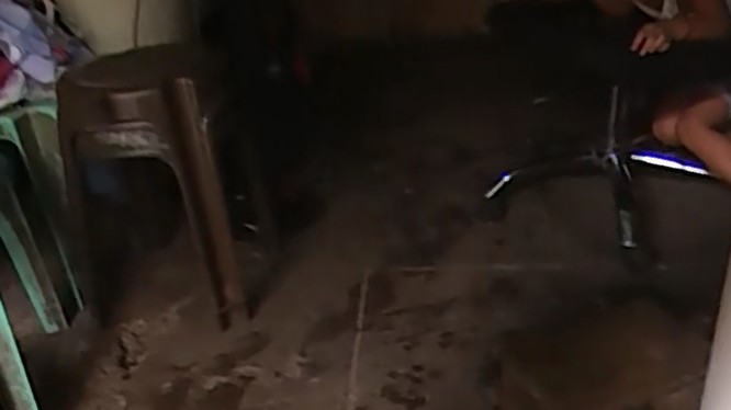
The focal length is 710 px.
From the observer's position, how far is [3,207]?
1227 mm

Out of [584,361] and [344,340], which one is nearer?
[584,361]

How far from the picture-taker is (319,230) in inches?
62.30

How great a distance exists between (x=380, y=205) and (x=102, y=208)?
652 mm

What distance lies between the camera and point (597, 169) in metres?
1.676

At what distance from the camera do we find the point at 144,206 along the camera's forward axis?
5.354ft

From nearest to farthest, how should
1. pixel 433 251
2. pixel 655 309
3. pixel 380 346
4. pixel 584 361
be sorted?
pixel 584 361 < pixel 655 309 < pixel 380 346 < pixel 433 251

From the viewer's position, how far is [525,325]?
1281mm

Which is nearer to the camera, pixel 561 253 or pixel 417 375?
pixel 417 375

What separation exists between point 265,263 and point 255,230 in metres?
0.076

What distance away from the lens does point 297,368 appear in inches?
49.03

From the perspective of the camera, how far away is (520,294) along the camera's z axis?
4.691ft

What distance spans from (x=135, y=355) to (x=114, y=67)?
0.520 meters

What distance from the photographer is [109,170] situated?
63.47 inches

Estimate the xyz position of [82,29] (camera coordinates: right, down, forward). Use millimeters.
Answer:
(-592, -369, 1497)

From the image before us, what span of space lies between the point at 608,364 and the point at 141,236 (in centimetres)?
110.7

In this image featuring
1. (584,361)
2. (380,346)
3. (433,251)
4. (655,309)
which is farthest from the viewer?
(433,251)

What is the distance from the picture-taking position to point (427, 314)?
1.342 metres

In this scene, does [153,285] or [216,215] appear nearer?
[216,215]

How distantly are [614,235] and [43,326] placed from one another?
115.2 cm

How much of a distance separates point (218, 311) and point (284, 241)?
301 mm

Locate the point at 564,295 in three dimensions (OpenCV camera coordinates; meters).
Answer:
(0.387, 0.176, 1.390)

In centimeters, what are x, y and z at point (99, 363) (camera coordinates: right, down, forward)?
(-47.7, 28.4, 128.1)
